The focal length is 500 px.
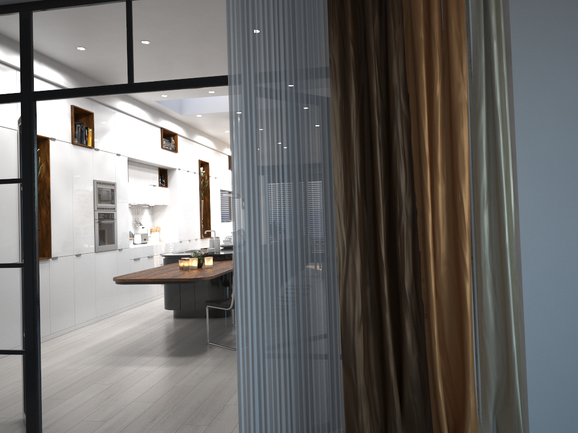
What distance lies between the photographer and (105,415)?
349 centimetres

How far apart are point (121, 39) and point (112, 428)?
2457 millimetres

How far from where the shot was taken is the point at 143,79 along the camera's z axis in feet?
9.59

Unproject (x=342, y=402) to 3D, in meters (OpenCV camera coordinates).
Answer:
(0.26, 0.96, 2.40)

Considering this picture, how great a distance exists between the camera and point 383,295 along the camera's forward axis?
2.26 meters

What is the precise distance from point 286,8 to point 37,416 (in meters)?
2.72

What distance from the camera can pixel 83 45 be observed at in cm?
299

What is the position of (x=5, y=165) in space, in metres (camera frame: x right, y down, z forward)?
(-1.74, -0.23, 3.06)

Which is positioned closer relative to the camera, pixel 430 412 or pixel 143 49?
pixel 430 412

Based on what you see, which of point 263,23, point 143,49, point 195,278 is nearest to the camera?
point 263,23

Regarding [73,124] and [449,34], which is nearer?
[449,34]

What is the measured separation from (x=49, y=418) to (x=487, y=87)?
347 cm

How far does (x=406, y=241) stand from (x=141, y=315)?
579cm

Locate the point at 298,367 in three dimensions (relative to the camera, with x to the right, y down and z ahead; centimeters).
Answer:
(5, 81, 247)

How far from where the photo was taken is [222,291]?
22.0ft

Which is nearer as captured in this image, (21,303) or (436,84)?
(436,84)

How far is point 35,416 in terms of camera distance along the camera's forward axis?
117 inches

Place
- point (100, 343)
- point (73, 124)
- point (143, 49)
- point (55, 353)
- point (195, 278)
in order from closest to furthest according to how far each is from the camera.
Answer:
1. point (143, 49)
2. point (195, 278)
3. point (55, 353)
4. point (100, 343)
5. point (73, 124)

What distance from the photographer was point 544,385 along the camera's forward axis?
2.31 metres

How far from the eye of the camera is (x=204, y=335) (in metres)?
5.82

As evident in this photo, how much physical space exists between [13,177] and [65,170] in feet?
11.3

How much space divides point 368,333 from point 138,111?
22.6 ft

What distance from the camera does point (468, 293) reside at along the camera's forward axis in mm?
2223
